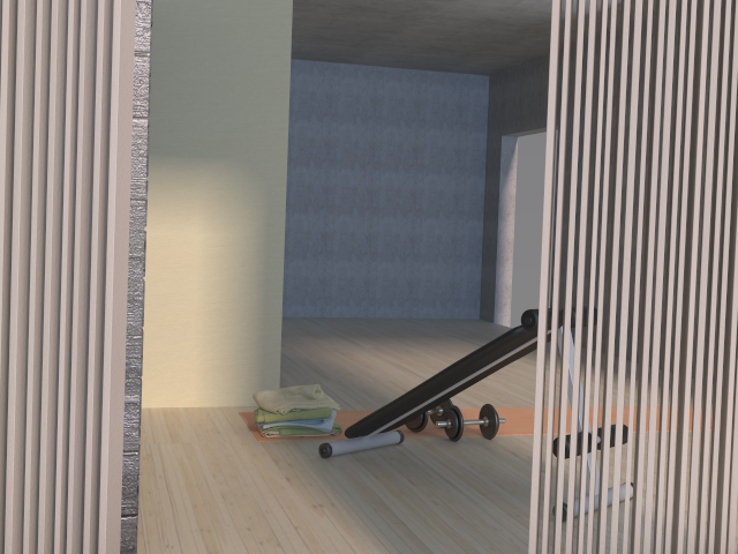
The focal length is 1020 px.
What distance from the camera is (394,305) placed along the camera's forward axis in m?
11.4

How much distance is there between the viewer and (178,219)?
5.58 m

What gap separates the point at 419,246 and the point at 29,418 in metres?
9.49

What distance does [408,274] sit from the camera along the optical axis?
1144cm

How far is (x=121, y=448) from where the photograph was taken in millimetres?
2146

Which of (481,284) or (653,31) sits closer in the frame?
(653,31)

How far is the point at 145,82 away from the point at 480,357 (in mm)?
1928

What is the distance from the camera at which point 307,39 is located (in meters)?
9.74

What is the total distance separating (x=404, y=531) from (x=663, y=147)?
1.72 meters

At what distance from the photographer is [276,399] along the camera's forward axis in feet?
16.6

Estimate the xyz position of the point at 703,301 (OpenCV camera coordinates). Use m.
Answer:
(0.80, 0.06, 2.42)

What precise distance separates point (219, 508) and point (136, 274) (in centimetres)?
141

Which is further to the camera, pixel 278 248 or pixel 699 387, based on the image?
pixel 278 248

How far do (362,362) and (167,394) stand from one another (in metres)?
2.29

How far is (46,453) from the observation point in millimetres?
2066

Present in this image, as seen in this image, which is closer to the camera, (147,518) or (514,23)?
(147,518)

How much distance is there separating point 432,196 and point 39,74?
31.3ft

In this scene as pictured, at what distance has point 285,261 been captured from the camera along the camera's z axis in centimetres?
1107

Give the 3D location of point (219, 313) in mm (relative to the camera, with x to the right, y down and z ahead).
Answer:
(-820, 200, 5671)

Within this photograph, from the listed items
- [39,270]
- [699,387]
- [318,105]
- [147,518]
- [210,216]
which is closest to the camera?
[39,270]

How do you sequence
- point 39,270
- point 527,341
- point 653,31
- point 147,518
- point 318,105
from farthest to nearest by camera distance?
1. point 318,105
2. point 653,31
3. point 527,341
4. point 147,518
5. point 39,270

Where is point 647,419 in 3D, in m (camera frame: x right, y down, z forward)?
(1.57, 0.80, 5.71)

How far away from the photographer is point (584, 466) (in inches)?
93.3
